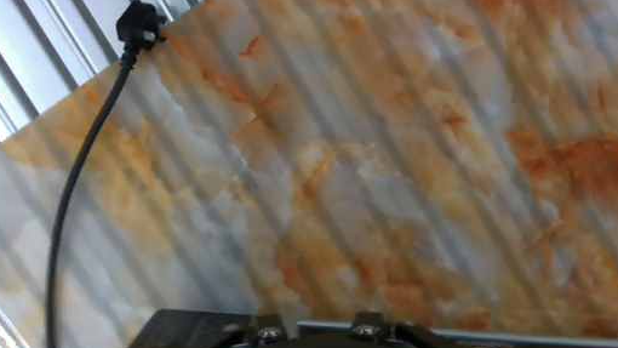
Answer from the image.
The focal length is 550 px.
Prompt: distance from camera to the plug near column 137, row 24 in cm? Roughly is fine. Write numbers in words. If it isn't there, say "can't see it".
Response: forty-three centimetres

